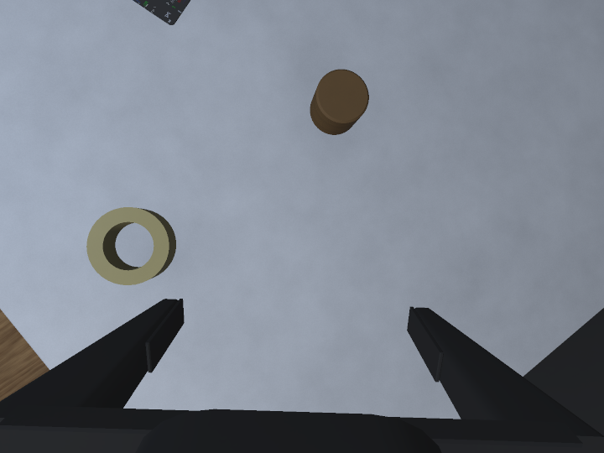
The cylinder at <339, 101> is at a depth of 9 inches.
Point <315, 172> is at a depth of 10 inches.
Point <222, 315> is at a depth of 10 inches.
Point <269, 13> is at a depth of 10 inches.
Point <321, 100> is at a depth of 9 inches.
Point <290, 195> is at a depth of 10 inches.
